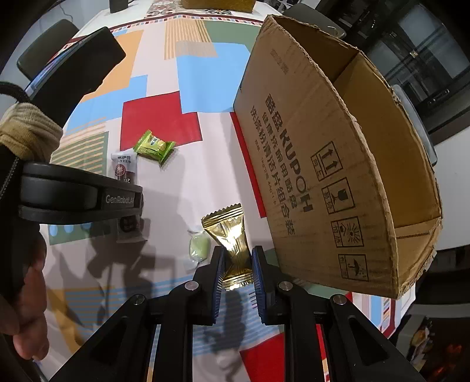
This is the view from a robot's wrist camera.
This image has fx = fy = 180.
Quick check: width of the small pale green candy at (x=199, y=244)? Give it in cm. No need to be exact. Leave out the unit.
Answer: 2
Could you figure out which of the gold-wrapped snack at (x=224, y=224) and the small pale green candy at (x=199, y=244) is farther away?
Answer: small pale green candy
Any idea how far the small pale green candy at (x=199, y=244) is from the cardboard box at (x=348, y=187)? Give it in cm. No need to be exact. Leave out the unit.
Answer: 14
